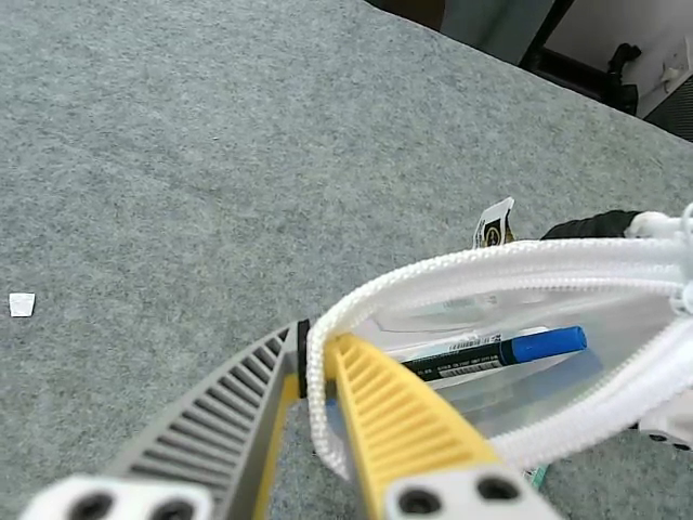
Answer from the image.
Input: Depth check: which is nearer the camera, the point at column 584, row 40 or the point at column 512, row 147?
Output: Should be the point at column 512, row 147.
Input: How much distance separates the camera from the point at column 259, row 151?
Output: Maybe 0.386 m.
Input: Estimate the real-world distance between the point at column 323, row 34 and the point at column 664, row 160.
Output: About 0.358 m, straight-line.
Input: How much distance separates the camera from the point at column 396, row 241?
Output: The point at column 396, row 241 sits about 0.374 m away.
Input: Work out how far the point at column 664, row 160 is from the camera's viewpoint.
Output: About 0.488 m.
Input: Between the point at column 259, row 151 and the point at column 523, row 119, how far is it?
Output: I'd say 0.260 m.
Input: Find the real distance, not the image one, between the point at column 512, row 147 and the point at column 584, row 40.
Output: ~1.282 m
